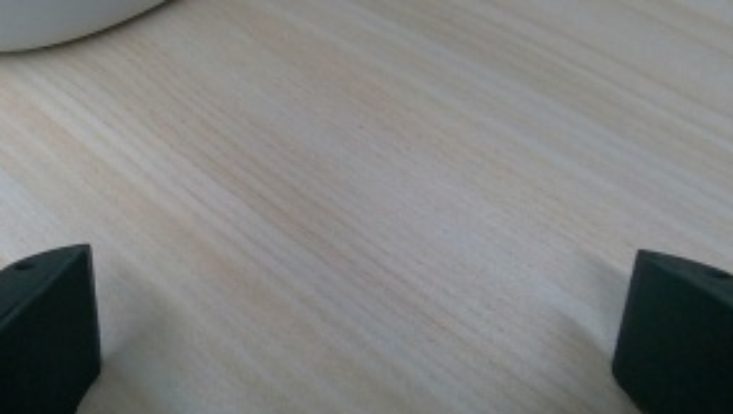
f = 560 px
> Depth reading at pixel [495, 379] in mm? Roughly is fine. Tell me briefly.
I'd say 104 millimeters.
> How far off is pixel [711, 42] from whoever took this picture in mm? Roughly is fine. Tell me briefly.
150 millimeters from the camera.
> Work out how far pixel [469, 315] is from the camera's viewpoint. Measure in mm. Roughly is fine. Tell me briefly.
I'd say 109 millimeters.
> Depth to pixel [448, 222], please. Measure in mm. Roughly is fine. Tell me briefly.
Approximately 118 millimeters.
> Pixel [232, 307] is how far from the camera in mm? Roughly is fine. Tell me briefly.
105 millimeters, roughly.
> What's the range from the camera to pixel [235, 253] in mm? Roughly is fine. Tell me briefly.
Roughly 110 millimeters.
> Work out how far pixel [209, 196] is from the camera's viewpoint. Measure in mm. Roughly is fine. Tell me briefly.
I'd say 115 millimeters.
